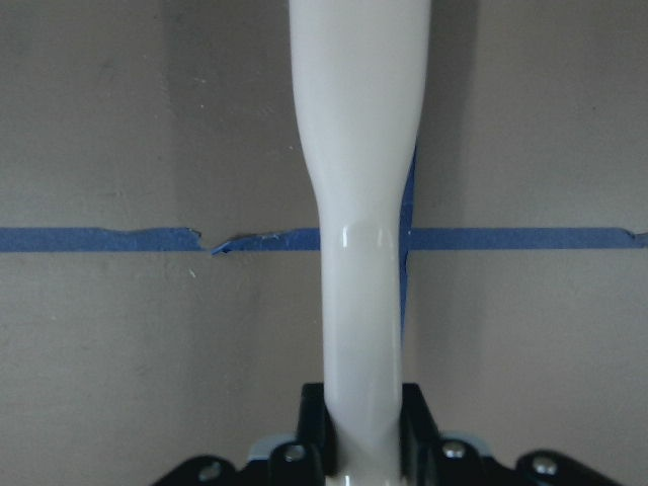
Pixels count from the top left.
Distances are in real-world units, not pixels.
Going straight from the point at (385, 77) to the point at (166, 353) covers 14.9 cm.
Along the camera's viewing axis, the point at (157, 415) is 21.2 cm out.
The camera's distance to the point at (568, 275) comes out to 21.3 cm.
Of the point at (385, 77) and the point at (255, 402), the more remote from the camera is the point at (255, 402).
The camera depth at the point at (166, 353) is 20.4 cm.
